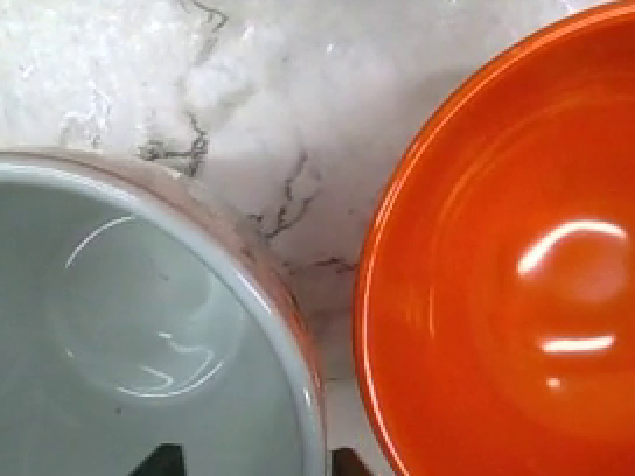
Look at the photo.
Operator: How much distance separates the camera from the spot at pixel (435, 29), in inches?
Robot: ~8.4 inches.
Operator: Is the spot at pixel (372, 248) at less than 3 inches from the camera? (yes/no)
Robot: No.
Operator: Looking at this photo, is the spot at pixel (171, 131) farther from the camera than the spot at pixel (363, 281)? (yes/no)
Robot: Yes.
Operator: Of the spot at pixel (430, 176) and the spot at pixel (120, 306), which one is farther from the camera?
Robot: The spot at pixel (120, 306).
